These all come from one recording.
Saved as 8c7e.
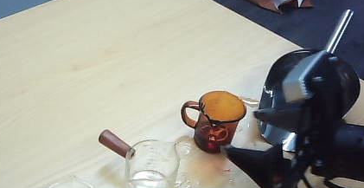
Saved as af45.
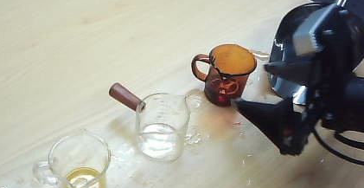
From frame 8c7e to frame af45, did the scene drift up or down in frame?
up

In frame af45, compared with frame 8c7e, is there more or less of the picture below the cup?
more

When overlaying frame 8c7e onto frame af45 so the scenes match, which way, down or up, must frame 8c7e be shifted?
up

